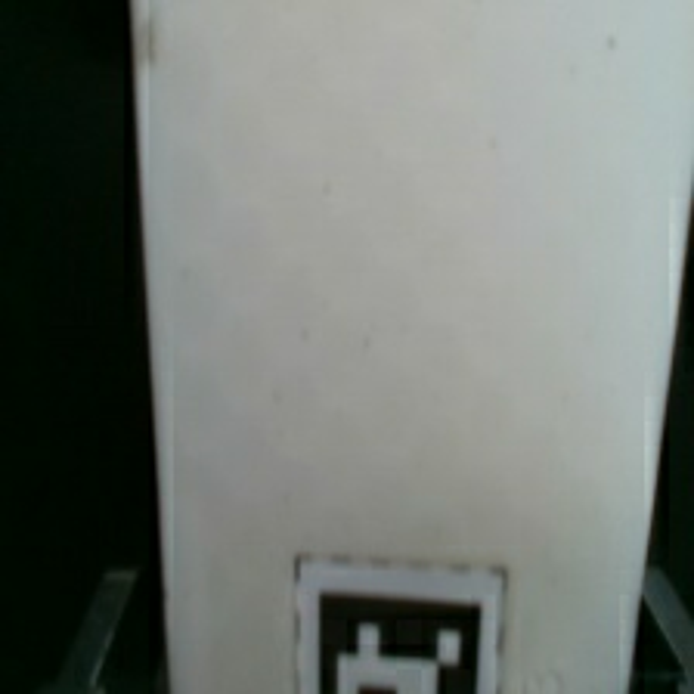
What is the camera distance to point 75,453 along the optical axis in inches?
9.14

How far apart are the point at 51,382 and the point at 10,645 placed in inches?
3.14

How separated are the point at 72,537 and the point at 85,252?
0.258 feet

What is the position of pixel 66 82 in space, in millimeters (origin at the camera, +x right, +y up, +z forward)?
(-123, 63, 212)

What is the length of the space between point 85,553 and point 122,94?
12.4cm

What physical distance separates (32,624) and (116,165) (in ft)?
0.441

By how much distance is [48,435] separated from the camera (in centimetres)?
23.1

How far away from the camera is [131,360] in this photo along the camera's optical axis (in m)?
0.227

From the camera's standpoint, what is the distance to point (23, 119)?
0.213 meters

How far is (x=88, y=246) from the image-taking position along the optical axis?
22.0 centimetres

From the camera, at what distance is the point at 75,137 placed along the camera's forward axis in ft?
0.705

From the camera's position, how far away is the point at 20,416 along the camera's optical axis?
22.9 centimetres

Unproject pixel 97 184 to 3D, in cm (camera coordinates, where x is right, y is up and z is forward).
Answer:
(-11.3, 3.9, 21.7)

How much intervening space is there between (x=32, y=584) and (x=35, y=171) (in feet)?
0.366

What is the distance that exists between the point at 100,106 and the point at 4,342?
0.251ft

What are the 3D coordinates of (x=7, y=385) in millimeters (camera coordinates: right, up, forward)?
(-159, -12, 227)

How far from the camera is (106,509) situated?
0.775ft

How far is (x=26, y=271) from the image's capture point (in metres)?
0.221
